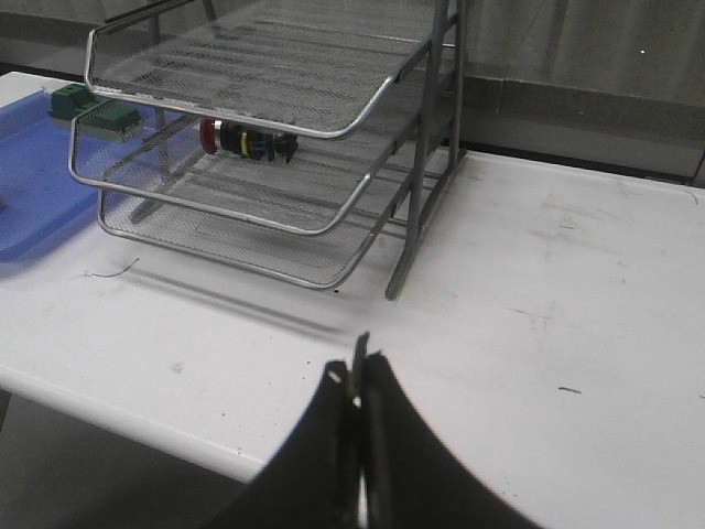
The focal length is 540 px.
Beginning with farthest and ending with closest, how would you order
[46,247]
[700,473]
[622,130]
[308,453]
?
[622,130] → [46,247] → [700,473] → [308,453]

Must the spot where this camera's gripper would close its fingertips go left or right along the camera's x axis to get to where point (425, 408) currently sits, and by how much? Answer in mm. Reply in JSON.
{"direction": "right", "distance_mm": 51}

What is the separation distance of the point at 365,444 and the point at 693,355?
43.0cm

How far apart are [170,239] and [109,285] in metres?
0.072

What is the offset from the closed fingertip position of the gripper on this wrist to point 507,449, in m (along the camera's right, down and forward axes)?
(0.101, 0.098, 0.243)

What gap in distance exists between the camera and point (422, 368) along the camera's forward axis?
0.412 metres

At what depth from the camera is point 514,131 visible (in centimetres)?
65.7

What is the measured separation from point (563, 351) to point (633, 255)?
0.162 meters

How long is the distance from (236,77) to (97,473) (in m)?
0.887

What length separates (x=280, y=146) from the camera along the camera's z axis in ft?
1.489

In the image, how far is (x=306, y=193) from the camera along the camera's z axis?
583mm

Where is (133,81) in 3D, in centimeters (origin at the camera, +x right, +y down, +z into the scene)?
(-17.5, -13.9, 44.5)

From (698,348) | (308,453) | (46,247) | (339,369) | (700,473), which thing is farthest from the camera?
(46,247)

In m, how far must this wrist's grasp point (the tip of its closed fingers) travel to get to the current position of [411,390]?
0.291

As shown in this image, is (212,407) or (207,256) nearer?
(212,407)

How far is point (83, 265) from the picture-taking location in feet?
1.656

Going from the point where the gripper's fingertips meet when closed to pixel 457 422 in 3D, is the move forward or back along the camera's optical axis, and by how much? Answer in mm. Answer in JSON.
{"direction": "forward", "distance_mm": 258}

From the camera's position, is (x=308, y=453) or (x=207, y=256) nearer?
(x=308, y=453)

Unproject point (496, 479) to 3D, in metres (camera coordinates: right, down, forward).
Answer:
(0.092, 0.143, 0.343)

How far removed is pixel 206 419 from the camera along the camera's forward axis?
1.227 feet

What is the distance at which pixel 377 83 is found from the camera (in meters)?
0.437

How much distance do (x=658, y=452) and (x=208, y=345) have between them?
0.326 metres

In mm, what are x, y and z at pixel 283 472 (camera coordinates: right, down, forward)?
(-9, 30, 74)

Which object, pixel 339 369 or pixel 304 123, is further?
pixel 304 123

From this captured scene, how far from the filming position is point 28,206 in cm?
57.5

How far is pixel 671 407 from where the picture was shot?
1.270ft

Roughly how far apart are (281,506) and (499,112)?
64.4cm
